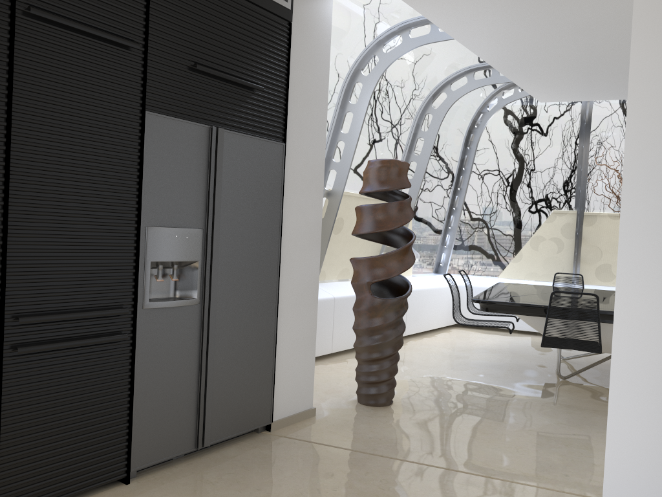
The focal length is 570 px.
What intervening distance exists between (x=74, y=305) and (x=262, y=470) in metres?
1.29

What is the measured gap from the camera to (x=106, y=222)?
261cm

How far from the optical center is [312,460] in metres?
3.18

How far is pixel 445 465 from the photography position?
320 centimetres

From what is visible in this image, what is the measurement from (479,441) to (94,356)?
2.36m

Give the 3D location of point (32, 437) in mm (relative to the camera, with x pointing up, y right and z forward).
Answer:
(-784, -1244, 2384)

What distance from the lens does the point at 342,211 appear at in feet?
20.5

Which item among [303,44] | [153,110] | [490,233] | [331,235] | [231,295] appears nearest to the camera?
[153,110]

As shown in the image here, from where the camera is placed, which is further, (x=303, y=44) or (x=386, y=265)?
(x=386, y=265)

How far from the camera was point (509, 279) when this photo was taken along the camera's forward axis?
27.2 ft

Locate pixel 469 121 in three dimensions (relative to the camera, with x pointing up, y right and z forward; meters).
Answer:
(1.76, 1.91, 7.94)

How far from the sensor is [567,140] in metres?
7.74

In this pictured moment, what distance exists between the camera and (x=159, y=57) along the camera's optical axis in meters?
2.79

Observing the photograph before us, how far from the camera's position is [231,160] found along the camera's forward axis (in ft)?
10.5

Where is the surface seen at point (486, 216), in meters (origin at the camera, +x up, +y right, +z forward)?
(0.47, 2.29, 8.44)

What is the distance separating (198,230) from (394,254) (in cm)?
159

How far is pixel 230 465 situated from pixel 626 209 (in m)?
2.37

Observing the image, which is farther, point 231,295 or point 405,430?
point 405,430

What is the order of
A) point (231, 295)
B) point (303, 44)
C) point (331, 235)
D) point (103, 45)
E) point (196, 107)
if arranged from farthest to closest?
1. point (331, 235)
2. point (303, 44)
3. point (231, 295)
4. point (196, 107)
5. point (103, 45)

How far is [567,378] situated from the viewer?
5384 millimetres

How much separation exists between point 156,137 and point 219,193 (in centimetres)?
47

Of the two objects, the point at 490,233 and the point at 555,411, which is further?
the point at 490,233

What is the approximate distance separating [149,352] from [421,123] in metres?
5.02
